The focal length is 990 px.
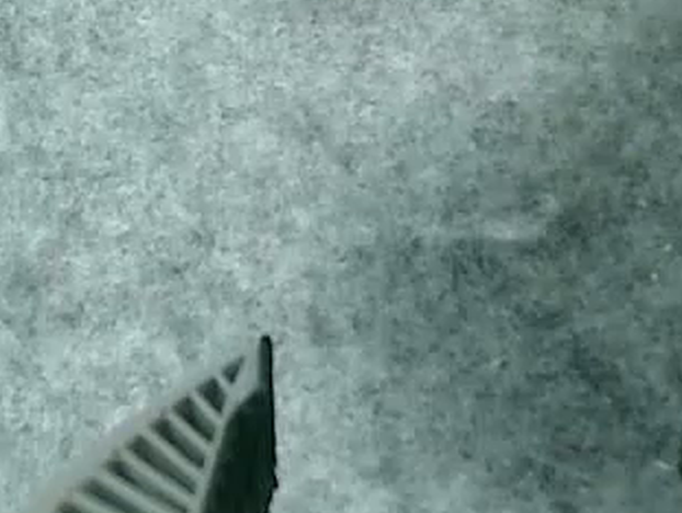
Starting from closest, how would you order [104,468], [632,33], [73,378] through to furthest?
[104,468] < [632,33] < [73,378]

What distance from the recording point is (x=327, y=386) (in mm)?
160

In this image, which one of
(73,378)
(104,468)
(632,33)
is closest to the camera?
(104,468)

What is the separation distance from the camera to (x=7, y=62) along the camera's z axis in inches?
7.05

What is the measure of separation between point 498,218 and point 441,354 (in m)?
0.023

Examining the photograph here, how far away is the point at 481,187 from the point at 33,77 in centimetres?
8.3

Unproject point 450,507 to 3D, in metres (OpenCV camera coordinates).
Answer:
(0.017, 0.038, 0.153)

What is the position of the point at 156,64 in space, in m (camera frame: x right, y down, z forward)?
(-0.032, -0.033, 0.172)

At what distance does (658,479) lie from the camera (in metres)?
0.146

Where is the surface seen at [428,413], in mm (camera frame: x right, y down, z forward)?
(14, 24, 155)

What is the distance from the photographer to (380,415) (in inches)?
6.18

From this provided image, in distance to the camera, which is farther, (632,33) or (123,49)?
(123,49)

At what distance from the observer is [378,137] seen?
0.161 m

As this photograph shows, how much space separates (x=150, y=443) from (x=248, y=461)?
13 millimetres

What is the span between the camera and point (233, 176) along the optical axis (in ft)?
0.547

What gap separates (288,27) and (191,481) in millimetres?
90

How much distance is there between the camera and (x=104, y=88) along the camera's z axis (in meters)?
0.174

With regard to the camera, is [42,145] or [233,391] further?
[42,145]

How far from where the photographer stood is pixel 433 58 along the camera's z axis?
15.9 cm

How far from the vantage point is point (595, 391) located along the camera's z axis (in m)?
0.149

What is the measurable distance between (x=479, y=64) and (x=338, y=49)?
0.024 m

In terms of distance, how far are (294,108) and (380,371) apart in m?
0.046
